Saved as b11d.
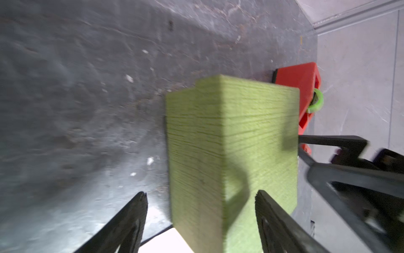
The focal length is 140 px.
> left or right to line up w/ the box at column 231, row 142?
right
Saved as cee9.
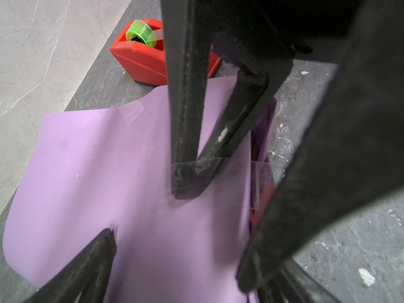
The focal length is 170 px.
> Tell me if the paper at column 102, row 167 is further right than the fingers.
no
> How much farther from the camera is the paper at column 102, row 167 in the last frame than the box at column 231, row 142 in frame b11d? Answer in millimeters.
43 millimetres
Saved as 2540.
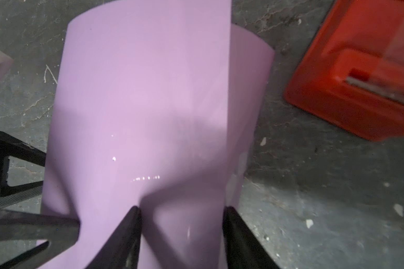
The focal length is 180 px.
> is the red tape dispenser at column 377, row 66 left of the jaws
no
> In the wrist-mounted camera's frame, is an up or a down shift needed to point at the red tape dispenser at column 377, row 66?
up
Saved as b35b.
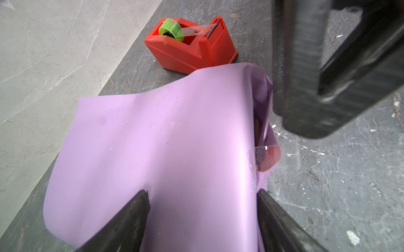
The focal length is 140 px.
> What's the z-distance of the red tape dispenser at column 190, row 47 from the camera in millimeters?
roughly 210 millimetres
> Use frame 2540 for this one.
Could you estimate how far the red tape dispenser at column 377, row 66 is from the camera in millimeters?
roughly 67 millimetres
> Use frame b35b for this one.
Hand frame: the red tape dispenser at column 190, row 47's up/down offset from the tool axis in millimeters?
up by 83 millimetres
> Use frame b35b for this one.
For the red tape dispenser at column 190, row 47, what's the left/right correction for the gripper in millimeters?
left by 14 millimetres
